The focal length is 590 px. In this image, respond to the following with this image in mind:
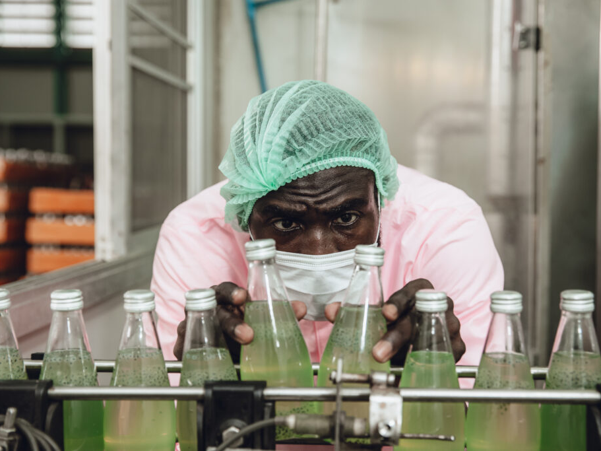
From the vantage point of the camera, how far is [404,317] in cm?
79

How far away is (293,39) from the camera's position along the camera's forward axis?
287 cm

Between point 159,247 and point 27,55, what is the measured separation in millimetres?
6566

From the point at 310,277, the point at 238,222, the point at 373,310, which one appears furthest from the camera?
the point at 238,222

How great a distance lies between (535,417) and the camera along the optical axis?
0.72 meters

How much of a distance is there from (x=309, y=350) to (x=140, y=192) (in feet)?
4.61

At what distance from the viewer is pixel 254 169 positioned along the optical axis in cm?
109

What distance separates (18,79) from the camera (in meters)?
7.04

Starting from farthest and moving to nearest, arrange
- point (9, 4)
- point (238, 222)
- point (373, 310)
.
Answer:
1. point (9, 4)
2. point (238, 222)
3. point (373, 310)

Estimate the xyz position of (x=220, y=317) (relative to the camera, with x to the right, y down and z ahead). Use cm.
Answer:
(-11, 13, 81)

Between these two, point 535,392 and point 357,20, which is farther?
point 357,20

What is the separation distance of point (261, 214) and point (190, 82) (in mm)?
2063

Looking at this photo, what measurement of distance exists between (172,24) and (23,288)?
170 centimetres

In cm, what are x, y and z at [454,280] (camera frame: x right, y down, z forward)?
(34, 12, 128)

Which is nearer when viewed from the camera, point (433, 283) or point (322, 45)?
point (433, 283)

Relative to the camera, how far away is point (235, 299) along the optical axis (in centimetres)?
79

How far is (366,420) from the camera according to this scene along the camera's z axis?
2.16ft

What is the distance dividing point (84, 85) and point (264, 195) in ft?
21.4

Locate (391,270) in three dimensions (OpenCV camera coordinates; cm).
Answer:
(22, 11, 144)

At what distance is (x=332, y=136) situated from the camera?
1105 millimetres

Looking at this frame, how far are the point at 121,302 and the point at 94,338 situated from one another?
1.02 ft

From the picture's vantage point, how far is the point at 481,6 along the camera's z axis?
8.80 feet

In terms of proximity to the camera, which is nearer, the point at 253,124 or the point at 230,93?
the point at 253,124
